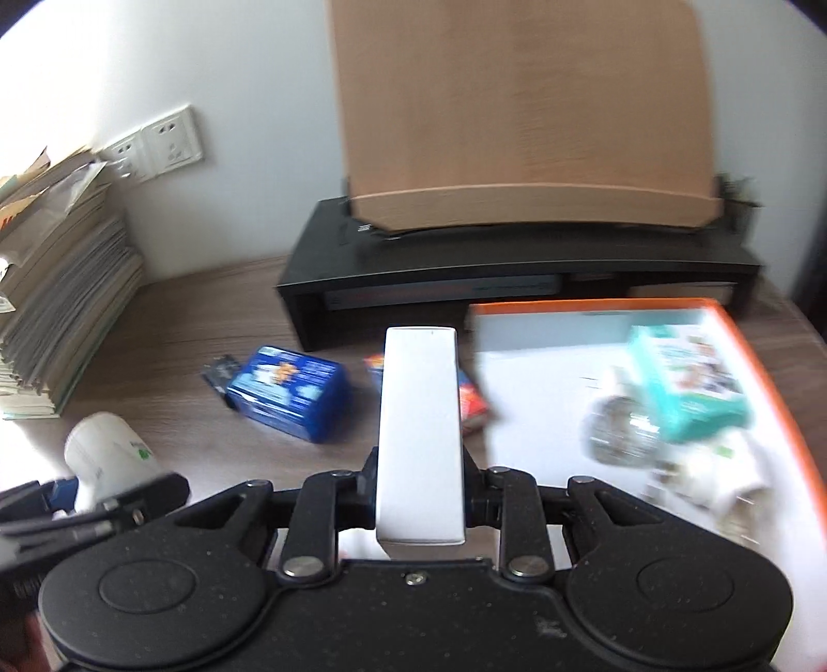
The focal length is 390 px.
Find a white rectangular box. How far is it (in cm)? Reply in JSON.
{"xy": [419, 434], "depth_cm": 10.6}
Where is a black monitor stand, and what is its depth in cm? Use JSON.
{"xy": [517, 269], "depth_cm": 29.5}
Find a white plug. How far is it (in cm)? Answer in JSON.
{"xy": [728, 475], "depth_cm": 16.8}
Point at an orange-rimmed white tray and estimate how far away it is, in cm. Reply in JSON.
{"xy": [542, 387], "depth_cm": 29.1}
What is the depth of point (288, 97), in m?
0.362
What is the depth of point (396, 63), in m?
0.259
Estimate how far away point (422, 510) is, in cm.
9.3
